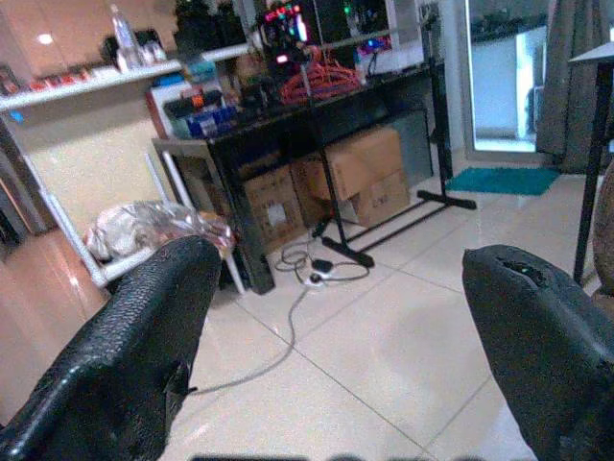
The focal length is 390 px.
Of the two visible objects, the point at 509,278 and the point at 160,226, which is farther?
the point at 160,226

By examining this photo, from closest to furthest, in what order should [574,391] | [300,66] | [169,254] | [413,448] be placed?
[574,391]
[169,254]
[413,448]
[300,66]

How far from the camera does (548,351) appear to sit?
70 mm

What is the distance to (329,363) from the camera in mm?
1232

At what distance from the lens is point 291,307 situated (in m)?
1.538

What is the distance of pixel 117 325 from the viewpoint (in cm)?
6.3

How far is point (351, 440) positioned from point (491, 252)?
1035 millimetres

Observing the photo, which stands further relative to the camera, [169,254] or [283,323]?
[283,323]

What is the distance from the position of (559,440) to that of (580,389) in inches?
0.82

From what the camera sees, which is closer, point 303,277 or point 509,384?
point 509,384

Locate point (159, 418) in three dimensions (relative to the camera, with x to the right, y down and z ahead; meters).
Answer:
(-0.026, 0.031, 0.065)

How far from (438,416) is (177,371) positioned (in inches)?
42.56

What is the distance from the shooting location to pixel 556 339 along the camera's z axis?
6.8 centimetres

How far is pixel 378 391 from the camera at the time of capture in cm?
109.8

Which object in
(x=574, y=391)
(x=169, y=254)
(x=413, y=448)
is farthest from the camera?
(x=413, y=448)

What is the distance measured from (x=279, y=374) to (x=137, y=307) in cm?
125.4

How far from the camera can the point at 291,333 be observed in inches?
55.21

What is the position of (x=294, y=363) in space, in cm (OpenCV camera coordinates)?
(-6.8, 42.7, 126.7)

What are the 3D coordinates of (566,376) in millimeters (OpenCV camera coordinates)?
(42, 24, 65)

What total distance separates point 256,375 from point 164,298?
1.282 metres

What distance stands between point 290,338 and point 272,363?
0.385 feet

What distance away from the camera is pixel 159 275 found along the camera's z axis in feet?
0.233

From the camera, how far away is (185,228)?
1.435m
